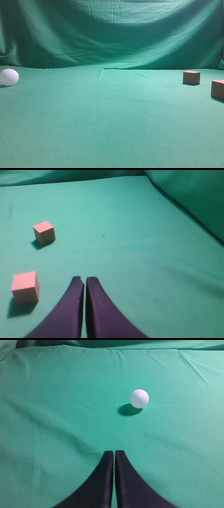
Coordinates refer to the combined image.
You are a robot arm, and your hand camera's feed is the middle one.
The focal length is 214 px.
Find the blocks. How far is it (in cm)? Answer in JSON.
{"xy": [45, 232], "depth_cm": 39.9}
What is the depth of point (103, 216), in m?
0.485
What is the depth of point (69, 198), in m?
0.580
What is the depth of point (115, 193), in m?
0.585
